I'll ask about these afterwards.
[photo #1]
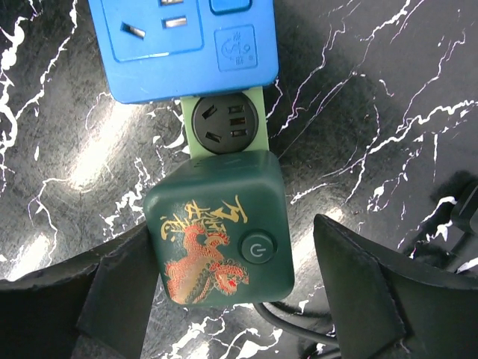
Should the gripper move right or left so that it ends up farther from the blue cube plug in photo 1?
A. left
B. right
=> B. right
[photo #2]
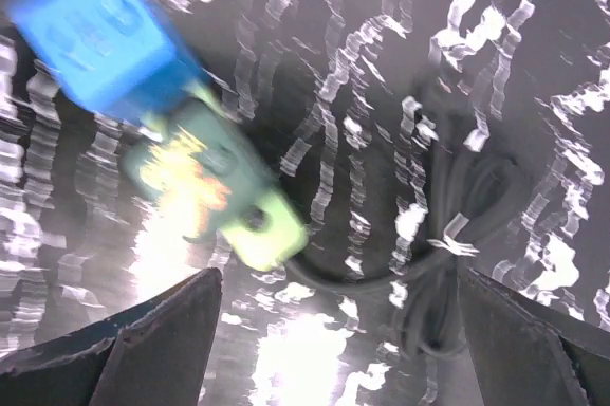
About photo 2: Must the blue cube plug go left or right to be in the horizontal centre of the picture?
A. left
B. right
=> B. right
